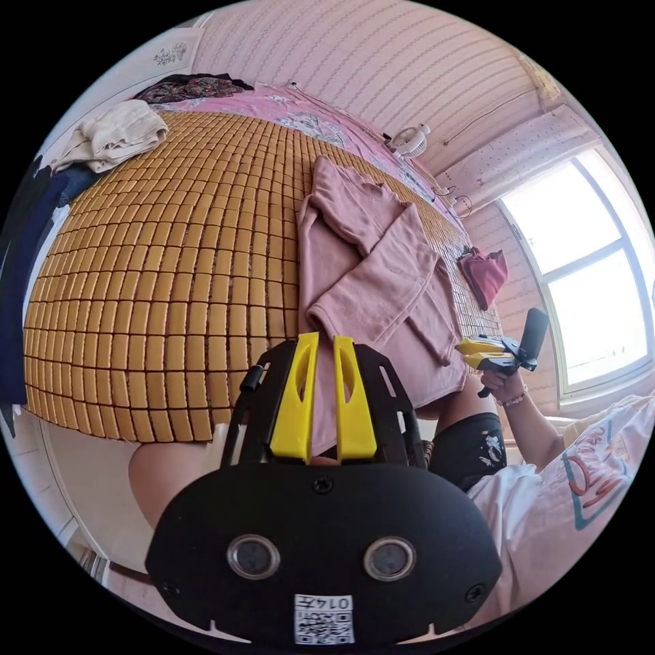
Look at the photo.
* **the spot at 446,215 depth estimate (m):** 0.931
* **depth reading for the spot at 235,348 (m):** 0.211
* **the spot at 486,231 distance from the spot at 253,432 (m):** 2.184
* **the spot at 469,376 ↔ the spot at 446,215 distance (m):** 1.010
* **the spot at 298,321 camera depth (m):** 0.258
* **the spot at 298,321–the spot at 235,348 distance (m):** 0.091
* **nearer to lens (the spot at 469,376 / the spot at 486,231):** spot at 469,376
* **camera range to the spot at 470,333 (m):** 0.585
